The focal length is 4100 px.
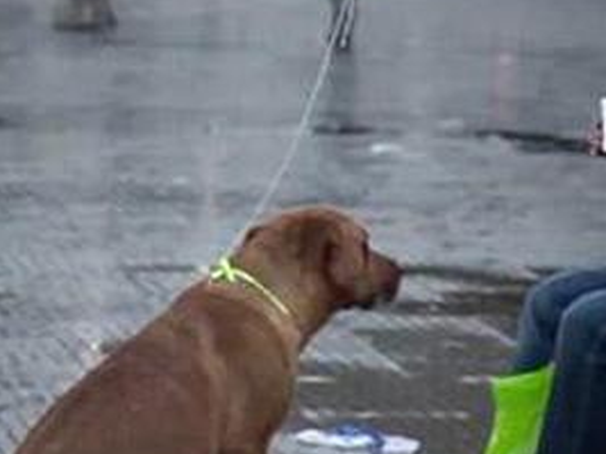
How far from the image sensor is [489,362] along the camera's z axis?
1187cm

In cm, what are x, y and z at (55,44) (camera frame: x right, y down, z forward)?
(-135, -100, 2235)

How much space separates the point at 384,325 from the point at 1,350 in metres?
1.34

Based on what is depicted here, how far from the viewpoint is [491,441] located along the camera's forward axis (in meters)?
9.49

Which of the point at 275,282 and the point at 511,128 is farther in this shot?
the point at 511,128

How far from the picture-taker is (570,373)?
8.69 m

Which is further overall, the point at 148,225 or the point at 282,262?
the point at 148,225

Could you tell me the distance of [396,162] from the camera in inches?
670

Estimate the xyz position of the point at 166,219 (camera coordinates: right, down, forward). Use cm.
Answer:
(-49, -3, 1489)

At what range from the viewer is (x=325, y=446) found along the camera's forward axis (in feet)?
34.4

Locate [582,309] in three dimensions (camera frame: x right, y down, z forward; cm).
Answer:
(59, 18, 873)

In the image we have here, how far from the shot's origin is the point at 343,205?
15521 millimetres

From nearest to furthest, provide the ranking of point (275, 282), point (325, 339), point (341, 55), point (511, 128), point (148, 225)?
point (275, 282) → point (325, 339) → point (148, 225) → point (511, 128) → point (341, 55)

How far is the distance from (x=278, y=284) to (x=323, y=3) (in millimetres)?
17471

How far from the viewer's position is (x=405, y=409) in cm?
1103

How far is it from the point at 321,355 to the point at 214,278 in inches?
132

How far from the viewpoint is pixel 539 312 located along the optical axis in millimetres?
9099

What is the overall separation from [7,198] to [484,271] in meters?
2.34

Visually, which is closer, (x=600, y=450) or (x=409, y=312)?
(x=600, y=450)

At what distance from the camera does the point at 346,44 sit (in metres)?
21.9

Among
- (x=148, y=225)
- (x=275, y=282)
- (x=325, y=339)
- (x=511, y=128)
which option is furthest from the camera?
(x=511, y=128)

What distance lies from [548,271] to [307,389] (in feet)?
8.77

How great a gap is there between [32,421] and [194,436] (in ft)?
8.64
